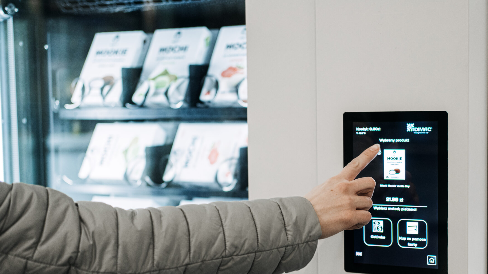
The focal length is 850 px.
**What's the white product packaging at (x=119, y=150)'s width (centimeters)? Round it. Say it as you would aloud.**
thirteen centimetres

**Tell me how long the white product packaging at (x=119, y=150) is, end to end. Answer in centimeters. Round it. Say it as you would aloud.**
nineteen centimetres

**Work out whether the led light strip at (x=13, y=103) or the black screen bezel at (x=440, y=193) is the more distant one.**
the led light strip

